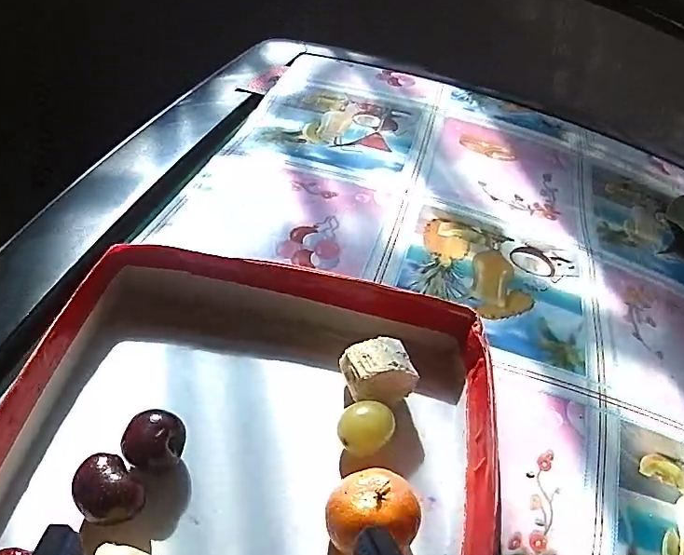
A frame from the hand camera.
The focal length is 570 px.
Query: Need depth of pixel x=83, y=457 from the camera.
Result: 223 millimeters
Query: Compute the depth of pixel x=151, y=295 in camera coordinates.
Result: 298 millimeters
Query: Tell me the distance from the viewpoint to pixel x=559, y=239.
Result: 416 millimeters
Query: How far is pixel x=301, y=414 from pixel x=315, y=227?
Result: 154 millimeters
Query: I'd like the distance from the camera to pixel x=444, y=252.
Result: 380 millimeters
